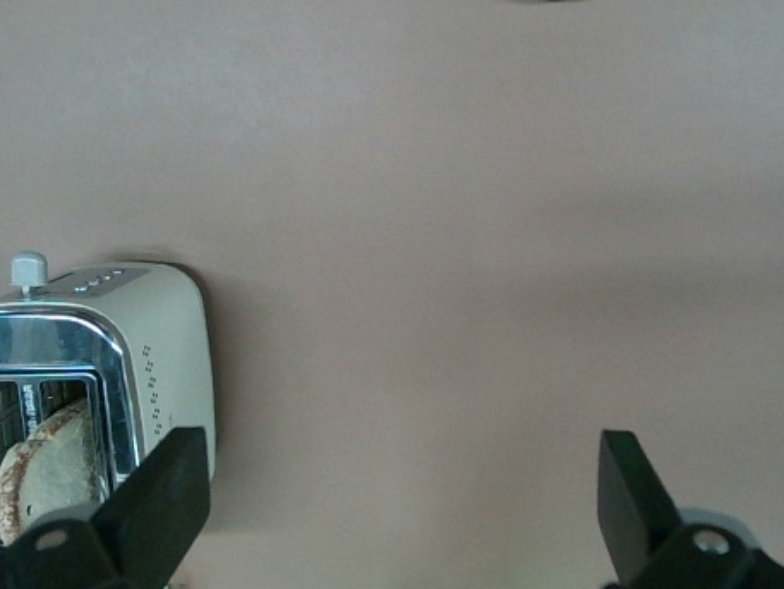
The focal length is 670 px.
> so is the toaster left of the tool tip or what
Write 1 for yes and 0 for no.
1
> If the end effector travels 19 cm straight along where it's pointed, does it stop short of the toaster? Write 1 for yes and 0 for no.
1
